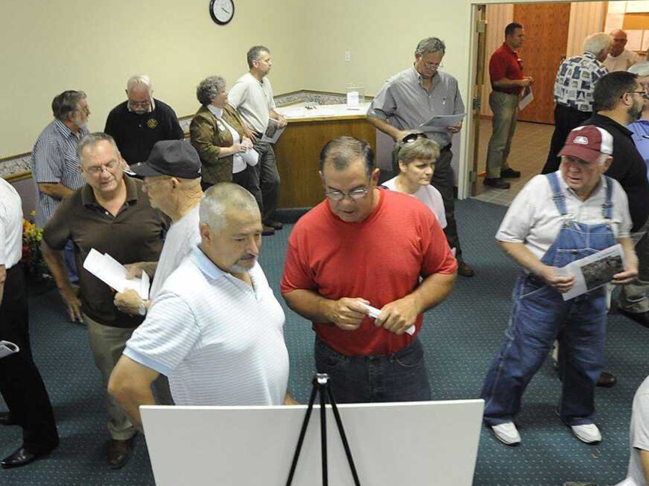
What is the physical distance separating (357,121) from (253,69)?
1176 millimetres

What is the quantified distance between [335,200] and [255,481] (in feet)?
3.37

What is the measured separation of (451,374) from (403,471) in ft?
8.10

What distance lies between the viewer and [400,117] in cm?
482

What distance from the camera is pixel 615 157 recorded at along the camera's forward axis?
3.17 m

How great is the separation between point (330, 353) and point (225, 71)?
490 centimetres

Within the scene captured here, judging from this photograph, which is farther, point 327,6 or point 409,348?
point 327,6

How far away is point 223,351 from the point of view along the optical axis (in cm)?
170

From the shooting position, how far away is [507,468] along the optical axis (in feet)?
9.67

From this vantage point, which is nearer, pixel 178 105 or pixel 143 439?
pixel 143 439

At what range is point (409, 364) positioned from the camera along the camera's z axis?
7.50ft

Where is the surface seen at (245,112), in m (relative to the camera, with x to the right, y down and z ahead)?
(-0.72, -1.17, 5.54)

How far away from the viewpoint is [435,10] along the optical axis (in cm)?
601

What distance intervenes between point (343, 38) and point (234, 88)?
1.90m

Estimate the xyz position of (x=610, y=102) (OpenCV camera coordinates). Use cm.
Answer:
(137, -69, 327)

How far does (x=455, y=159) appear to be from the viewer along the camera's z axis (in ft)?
21.3

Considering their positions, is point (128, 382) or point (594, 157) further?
point (594, 157)

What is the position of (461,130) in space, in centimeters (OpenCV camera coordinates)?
(128, -108, 622)

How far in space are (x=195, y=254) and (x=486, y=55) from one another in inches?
335

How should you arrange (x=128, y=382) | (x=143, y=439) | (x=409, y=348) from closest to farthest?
(x=128, y=382) < (x=409, y=348) < (x=143, y=439)

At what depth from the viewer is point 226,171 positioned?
202 inches

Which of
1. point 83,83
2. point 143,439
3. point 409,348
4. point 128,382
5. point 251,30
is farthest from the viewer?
point 251,30

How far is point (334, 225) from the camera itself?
2.12 m
